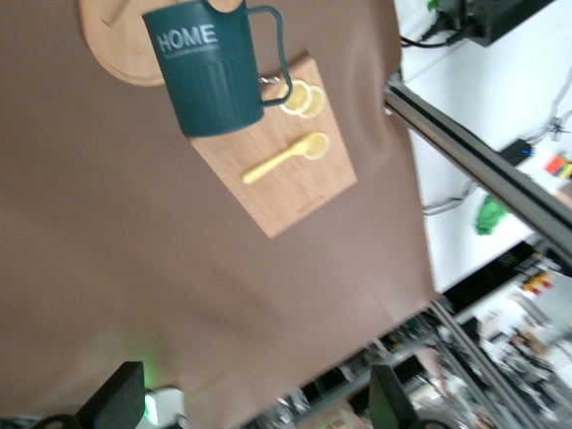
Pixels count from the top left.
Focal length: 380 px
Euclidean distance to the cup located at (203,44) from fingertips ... 24.0 cm
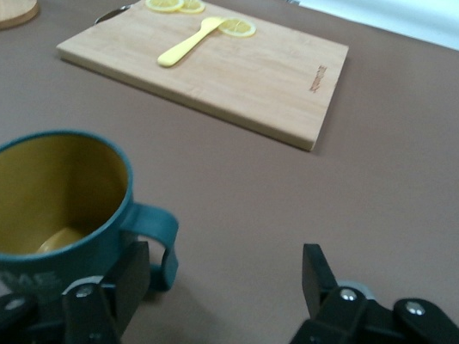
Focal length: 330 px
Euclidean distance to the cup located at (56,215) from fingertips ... 14.5 cm
